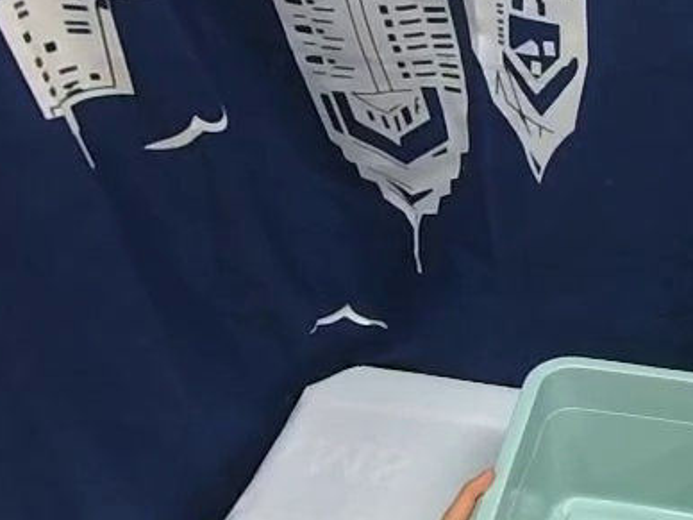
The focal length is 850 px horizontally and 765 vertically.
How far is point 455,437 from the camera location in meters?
0.858

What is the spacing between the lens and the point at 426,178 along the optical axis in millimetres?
742

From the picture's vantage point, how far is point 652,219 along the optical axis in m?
0.668

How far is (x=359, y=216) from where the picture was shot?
82.4cm

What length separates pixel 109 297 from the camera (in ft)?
2.098

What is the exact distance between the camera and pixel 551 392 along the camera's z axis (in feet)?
2.165

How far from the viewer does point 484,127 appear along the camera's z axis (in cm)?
65.9

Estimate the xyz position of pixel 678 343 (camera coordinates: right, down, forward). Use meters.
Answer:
(0.295, 0.084, 0.726)

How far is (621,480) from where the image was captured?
71.6 centimetres

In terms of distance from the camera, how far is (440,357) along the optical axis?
862mm

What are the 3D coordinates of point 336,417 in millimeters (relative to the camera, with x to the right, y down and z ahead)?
(-8, 178, 895)
